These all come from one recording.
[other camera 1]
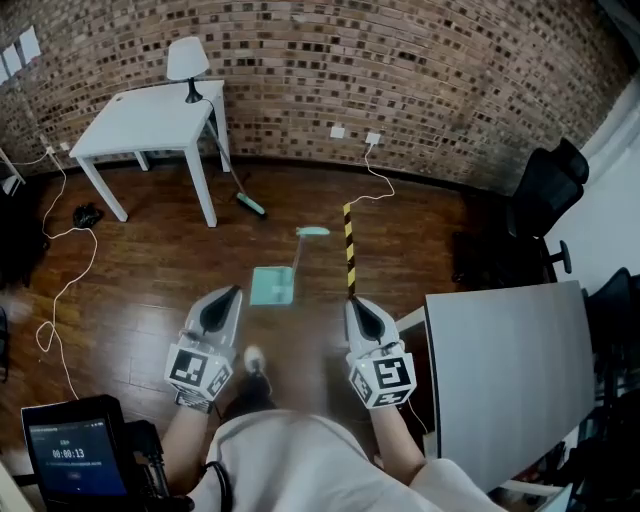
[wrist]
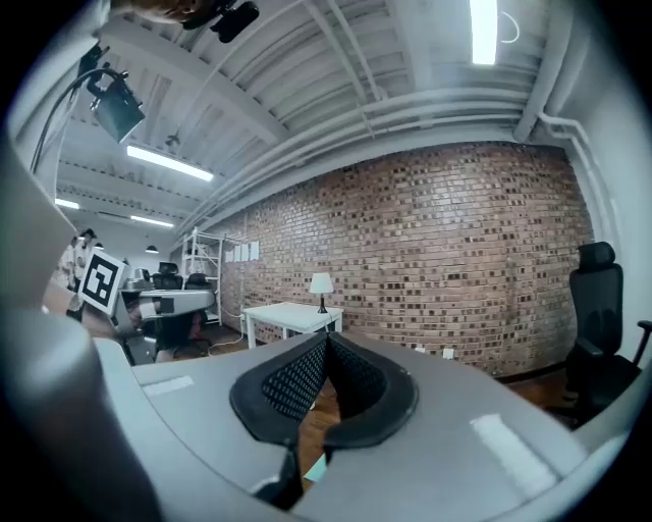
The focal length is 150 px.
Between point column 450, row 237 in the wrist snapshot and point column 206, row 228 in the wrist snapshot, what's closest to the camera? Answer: Point column 450, row 237 in the wrist snapshot.
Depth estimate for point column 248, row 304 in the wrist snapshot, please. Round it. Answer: 231 centimetres.
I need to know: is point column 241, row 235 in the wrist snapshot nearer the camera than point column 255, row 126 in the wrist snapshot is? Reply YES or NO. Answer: NO.
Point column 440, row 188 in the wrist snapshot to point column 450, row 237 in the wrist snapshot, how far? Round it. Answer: 48 centimetres.
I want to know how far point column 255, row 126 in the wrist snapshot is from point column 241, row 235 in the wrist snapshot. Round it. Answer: 182 centimetres.
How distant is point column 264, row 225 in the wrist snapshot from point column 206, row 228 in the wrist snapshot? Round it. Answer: 279 centimetres.
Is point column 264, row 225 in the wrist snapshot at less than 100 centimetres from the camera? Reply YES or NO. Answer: NO.
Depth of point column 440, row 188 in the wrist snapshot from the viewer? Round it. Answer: 119 centimetres.
